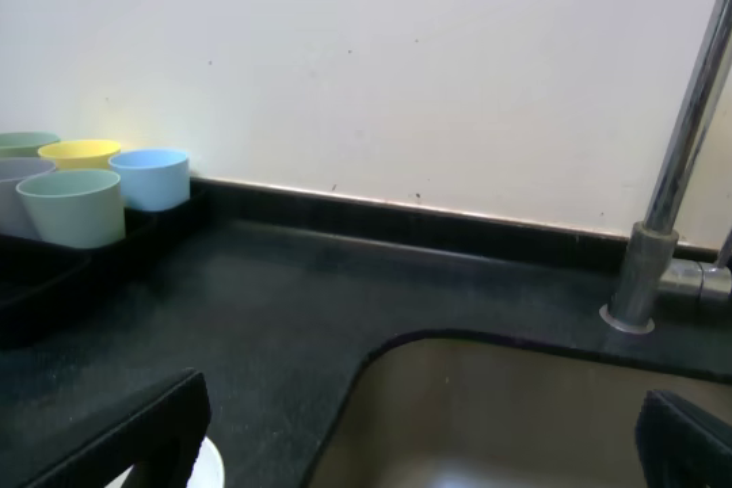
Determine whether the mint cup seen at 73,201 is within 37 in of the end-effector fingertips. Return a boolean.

true

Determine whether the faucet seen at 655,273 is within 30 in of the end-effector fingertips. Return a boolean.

true

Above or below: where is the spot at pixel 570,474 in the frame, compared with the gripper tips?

below

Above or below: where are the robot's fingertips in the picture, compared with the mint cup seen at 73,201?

below

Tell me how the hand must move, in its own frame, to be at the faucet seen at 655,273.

right: 7.8 in, down: 5.0 in, forward: 10.4 in

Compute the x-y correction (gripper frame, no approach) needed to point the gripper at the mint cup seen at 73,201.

left: 12.2 in, down: 2.7 in

